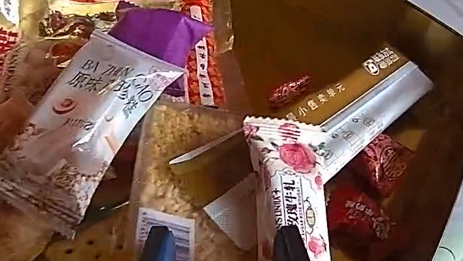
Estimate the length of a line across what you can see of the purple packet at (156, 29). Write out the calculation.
Real size ≈ 4.3 cm
Edge pixels: (117, 14), (194, 45)
Size in the image = sqrt((194 - 117)^2 + (45 - 14)^2) = 83 px
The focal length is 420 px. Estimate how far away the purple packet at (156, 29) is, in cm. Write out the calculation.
Depth = focal length * real size / size in the image = 420 * 4.3 / 83 = 21.8 cm
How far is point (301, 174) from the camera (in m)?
0.149
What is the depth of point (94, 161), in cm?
14.7
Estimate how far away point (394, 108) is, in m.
0.206
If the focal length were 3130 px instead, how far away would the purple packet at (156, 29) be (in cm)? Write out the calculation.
Depth = focal length * real size / size in the image = 3130 * 4.3 / 83 = 162.2 cm
